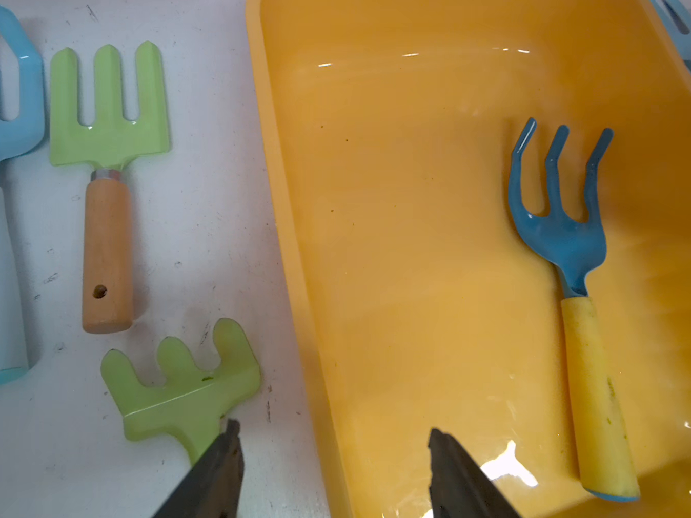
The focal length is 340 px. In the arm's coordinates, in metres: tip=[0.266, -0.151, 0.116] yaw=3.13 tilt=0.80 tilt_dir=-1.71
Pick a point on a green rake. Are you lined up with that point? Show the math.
Green rake: at (185, 388)
Spot straight below the gripper: (318, 433)
Gap right in the picture: about -0.067 m
Gap up in the picture: about 0.015 m
Picture right, in the arm's axes = (cos(yaw), sin(yaw)) = (cos(3.13), sin(3.13)) = (-1.000, 0.012)
Picture up, in the arm's axes = (-sin(yaw), cos(yaw)) = (-0.012, -1.000)
Move = gap right * picture right + gap up * picture up = -0.067 * (-1.000, 0.012) + 0.015 * (-0.012, -1.000) = (0.067, -0.016) m
New position = tip + move = (0.266, -0.151) + (0.067, -0.016) = (0.333, -0.167) m
Length of the move = sqrt(0.067^2 + (-0.016)^2) = 0.069 m
Lined up (within 0.02 m)? 0.069 >= 0.02, so no
